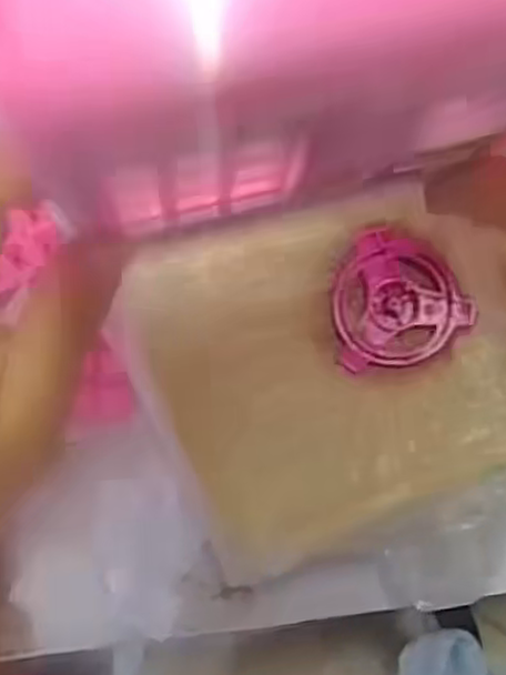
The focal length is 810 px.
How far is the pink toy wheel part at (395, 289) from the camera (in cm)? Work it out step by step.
Edge pixels: (394, 226), (395, 369)
Real size ~ 5.7 cm
Apparent size = sqrt((395 - 394)**2 + (369 - 226)**2) = 143 px
Distance from the camera = focal length * real size / apparent size = 810 * 5.7 / 143 = 32.3 cm
